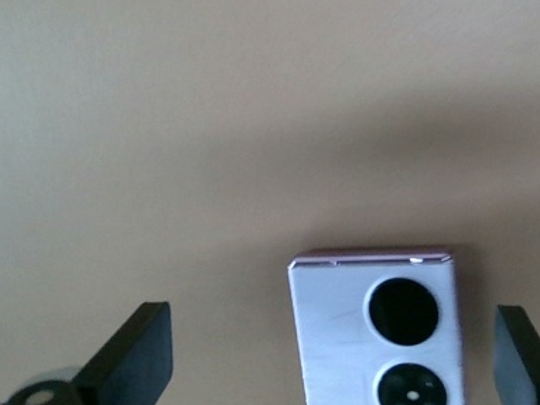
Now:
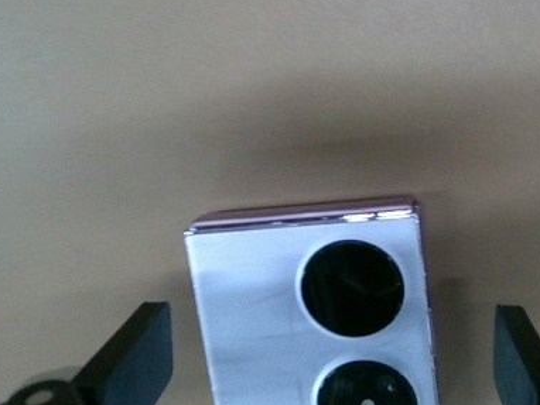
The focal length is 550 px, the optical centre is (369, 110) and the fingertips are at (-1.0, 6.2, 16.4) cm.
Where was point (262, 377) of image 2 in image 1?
[338, 370]
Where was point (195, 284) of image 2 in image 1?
[294, 302]
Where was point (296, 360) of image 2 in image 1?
[362, 360]
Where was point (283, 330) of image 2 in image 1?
[354, 338]
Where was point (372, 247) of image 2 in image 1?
[418, 283]
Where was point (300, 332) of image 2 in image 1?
[366, 340]
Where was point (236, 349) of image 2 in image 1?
[320, 349]
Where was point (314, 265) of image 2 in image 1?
[377, 293]
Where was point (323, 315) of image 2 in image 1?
[382, 328]
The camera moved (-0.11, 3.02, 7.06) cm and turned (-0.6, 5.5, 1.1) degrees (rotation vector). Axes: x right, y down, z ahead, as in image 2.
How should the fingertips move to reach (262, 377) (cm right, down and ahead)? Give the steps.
Same point in image 1: (338, 370)
Lens distortion: small
Without the rotation = (338, 370) rotated by (0.6, -5.5, -1.1) degrees = (290, 367)
Parallax in x = 290 - 262 = 28 px
Pixels from centre = 290 - 369 = -79 px
Depth = (focal length * move right - pixels from centre * move ahead) / parallax = (550 * (-0.11) - (-79) * 7.06) / 28 = (-60.5 - (-557.74)) / 28 = 497.24 / 28 = 17.8 cm
Right of the camera = (x - centre x) * depth / focal length = (262 - 369) * 17.8 / 550 = -3.5 cm
Down from the camera = (y - centre y) * depth / focal length = (377 - 110) * 17.8 / 550 = 8.6 cm
Offset = (right, down, depth) - fingertips = (-3.5, 8.6, 17.8) - (-1.0, 6.2, 16.4) = (-2.5, 2.4, 1.4) cm
Would the fingertips close on that exact spot? no
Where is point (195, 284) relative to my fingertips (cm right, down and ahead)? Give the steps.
Same point in image 1: (294, 302)
Lens distortion: small
Without the rotation = (294, 302) rotated by (0.6, -5.5, -1.1) degrees = (243, 301)
Parallax in x = 243 - 195 = 48 px
Pixels from centre = 243 - 369 = -126 px
Depth = (focal length * move right - pixels from centre * move ahead) / parallax = (550 * (-0.11) - (-126) * 7.06) / 48 = (-60.5 - (-889.56)) / 48 = 829.06 / 48 = 17.3 cm
Right of the camera = (x - centre x) * depth / focal length = (195 - 369) * 17.3 / 550 = -5.5 cm
Down from the camera = (y - centre y) * depth / focal length = (284 - 110) * 17.3 / 550 = 5.5 cm
Offset = (right, down, depth) - fingertips = (-5.5, 5.5, 17.3) - (-1.0, 6.2, 16.4) = (-4.5, -0.7, 0.9) cm
Would the fingertips close on that exact spot? maybe
